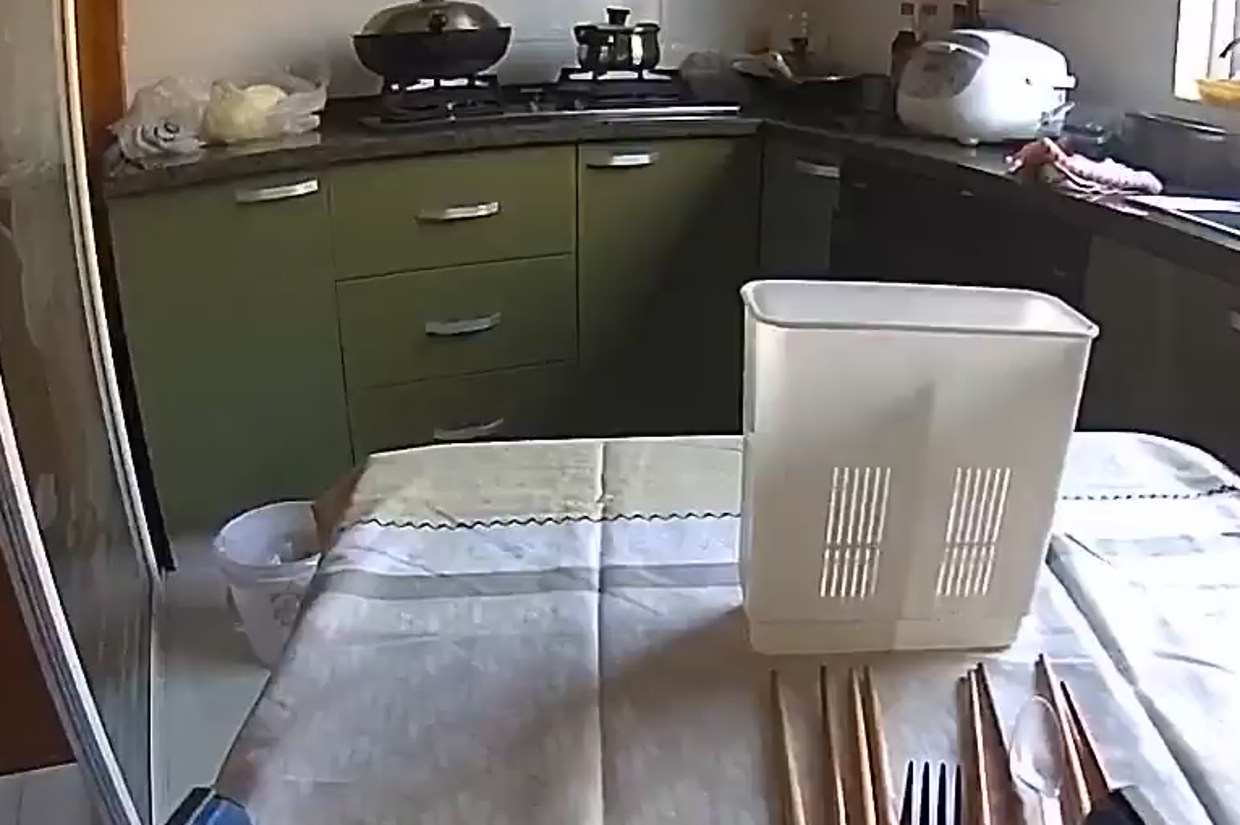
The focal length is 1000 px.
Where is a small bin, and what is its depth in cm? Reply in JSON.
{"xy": [910, 418], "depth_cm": 38.6}
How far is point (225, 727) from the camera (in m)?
1.423
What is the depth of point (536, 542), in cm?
53.0
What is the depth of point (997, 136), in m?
1.598
